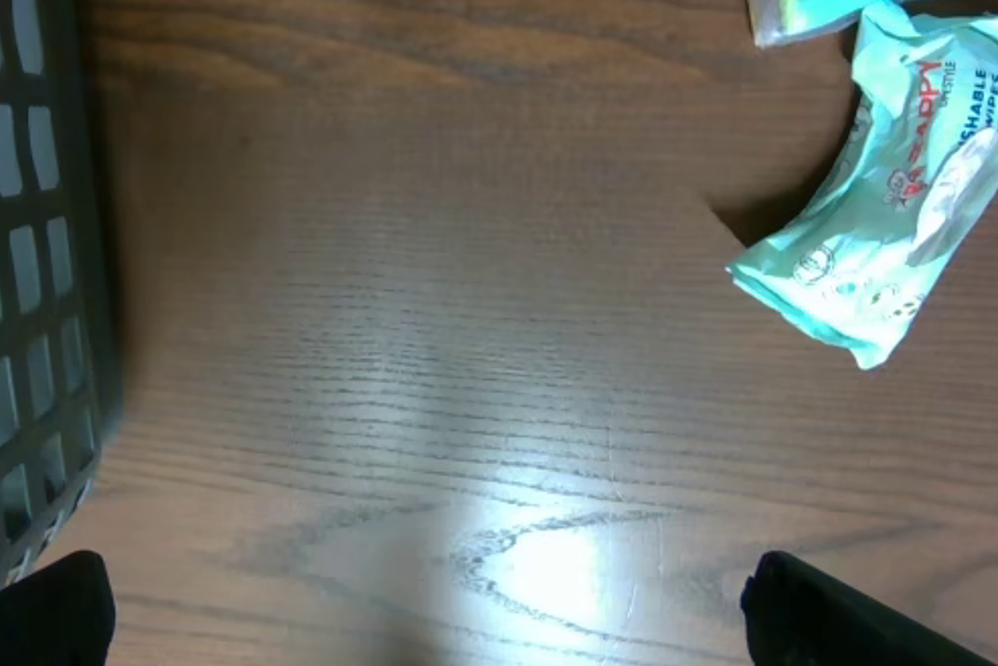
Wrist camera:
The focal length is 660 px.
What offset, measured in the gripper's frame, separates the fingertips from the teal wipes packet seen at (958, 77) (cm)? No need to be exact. 16 centimetres to the right, 6 centimetres up and 14 centimetres forward, relative to the hand.
